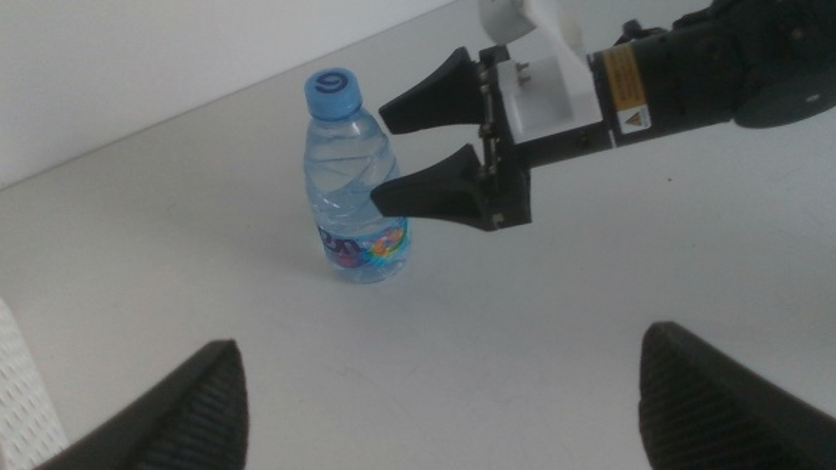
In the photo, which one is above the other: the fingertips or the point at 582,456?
the fingertips
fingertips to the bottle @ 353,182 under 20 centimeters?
no
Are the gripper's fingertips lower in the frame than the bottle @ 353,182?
yes
